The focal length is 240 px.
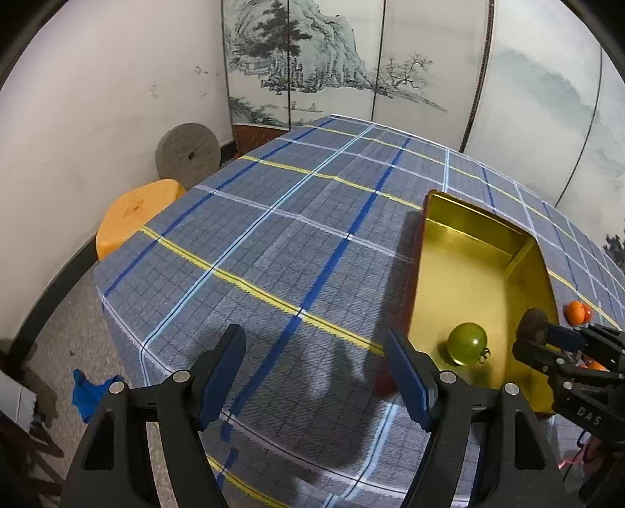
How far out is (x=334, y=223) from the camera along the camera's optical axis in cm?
28.4

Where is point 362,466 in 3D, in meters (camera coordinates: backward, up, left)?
(-0.122, -0.143, -0.035)

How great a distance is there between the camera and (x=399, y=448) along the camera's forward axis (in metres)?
0.13

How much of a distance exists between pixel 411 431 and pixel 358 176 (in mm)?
350

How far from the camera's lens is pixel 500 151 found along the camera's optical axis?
2.081 ft

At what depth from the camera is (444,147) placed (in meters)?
0.50

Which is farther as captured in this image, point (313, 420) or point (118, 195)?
point (118, 195)

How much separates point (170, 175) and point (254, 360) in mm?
1443

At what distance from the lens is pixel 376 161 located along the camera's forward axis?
40.2 centimetres

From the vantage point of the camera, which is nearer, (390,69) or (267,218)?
(267,218)

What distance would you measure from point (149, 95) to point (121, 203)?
0.86 meters

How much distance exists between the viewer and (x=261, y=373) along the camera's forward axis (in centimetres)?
17.1

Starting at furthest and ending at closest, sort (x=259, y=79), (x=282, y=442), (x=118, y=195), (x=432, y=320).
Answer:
(x=259, y=79) → (x=118, y=195) → (x=432, y=320) → (x=282, y=442)

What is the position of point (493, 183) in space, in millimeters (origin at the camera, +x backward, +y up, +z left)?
(-410, 186, -412)

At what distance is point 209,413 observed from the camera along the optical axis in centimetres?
6.4

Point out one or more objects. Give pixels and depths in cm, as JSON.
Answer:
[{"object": "tin", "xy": [475, 215], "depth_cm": 25.3}]

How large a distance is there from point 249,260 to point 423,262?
0.619ft

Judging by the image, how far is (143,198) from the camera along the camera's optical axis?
1.946 ft
